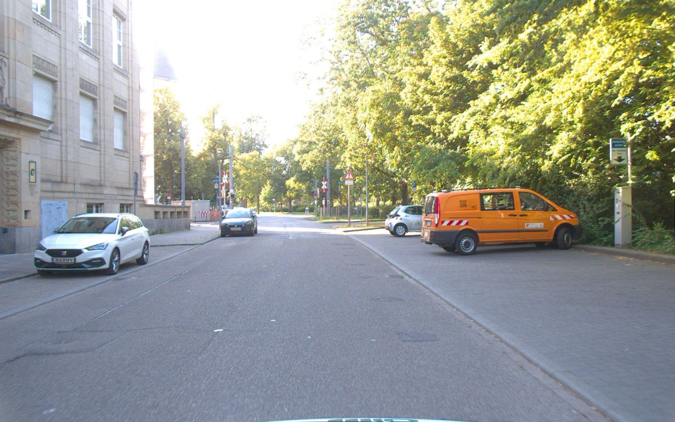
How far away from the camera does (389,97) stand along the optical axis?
31323 mm

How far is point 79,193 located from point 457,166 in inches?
660

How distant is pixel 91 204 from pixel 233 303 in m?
16.1

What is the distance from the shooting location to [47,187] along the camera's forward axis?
19.3 metres

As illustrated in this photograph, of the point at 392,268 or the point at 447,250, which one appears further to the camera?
the point at 447,250

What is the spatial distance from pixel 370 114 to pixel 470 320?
25879 mm

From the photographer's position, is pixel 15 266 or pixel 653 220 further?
pixel 653 220

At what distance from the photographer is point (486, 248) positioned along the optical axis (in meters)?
18.8

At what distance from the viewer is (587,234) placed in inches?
733

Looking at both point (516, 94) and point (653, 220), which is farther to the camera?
point (516, 94)

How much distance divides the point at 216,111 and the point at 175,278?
65.8 m

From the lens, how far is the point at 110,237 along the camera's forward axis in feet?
46.1

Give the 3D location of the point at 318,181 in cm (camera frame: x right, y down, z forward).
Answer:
(-309, -302, 7067)

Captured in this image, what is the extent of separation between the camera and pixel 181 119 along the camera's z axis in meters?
75.4

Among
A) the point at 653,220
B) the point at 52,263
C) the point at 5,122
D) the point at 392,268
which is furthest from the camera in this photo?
the point at 653,220

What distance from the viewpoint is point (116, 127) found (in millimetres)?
26360

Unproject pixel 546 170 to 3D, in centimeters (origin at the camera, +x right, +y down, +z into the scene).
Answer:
(660, -116, 1844)

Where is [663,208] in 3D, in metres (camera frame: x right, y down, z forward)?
(10.35, 0.01, 18.30)

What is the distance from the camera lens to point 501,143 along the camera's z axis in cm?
2010

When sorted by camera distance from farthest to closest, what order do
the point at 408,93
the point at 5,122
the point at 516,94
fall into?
1. the point at 408,93
2. the point at 516,94
3. the point at 5,122

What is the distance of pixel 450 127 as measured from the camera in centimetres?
2545

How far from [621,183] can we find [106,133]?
2001cm

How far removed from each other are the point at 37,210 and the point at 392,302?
14059 millimetres
